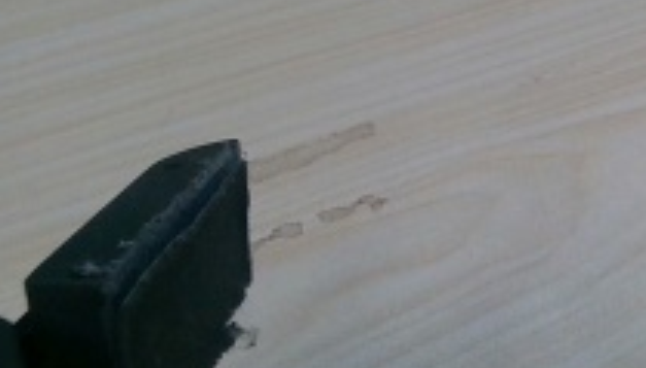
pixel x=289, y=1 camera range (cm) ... 24.8
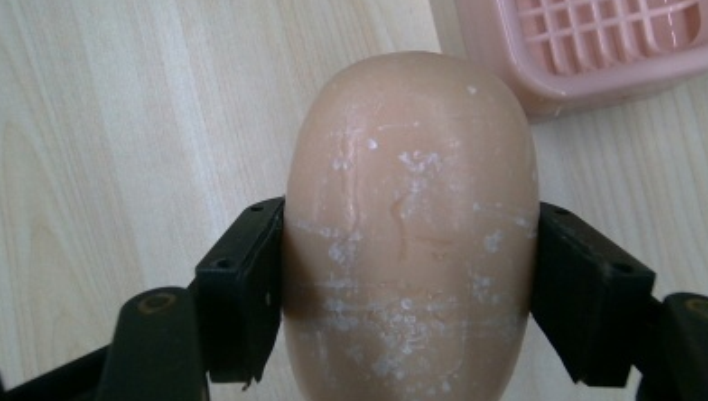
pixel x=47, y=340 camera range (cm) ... 16.5
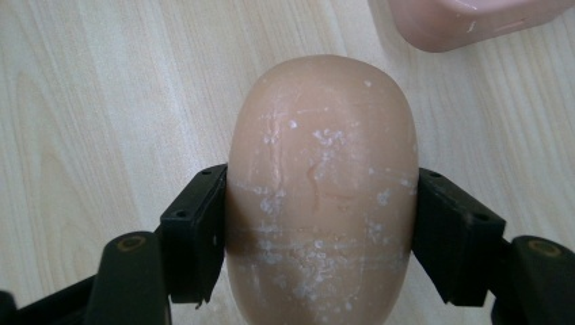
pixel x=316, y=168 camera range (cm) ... 7.3
